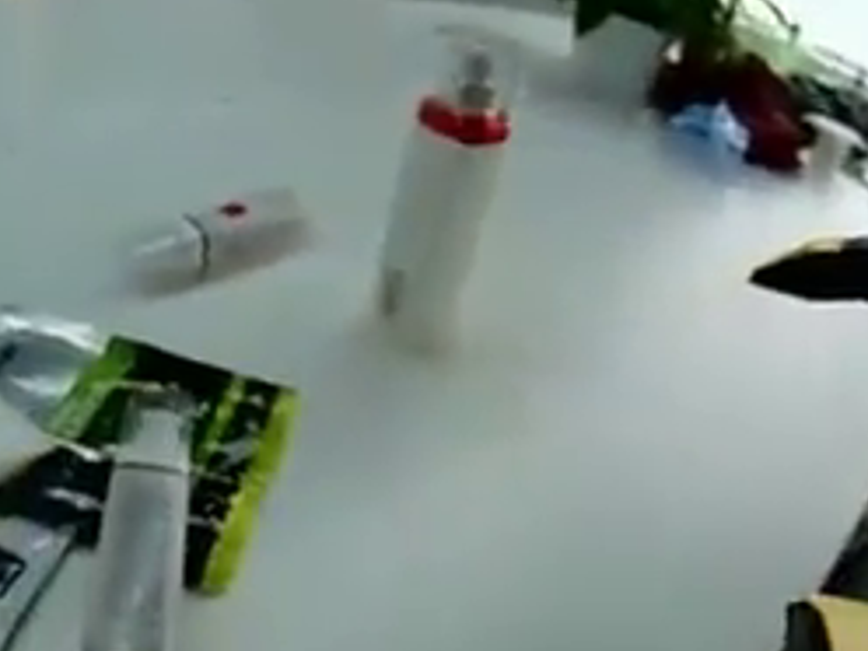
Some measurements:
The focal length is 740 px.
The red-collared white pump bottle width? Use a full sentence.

From the image, the width of the red-collared white pump bottle is estimated at 1.8 inches.

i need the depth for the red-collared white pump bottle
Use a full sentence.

The red-collared white pump bottle has a depth from the camera of 13.0 inches.

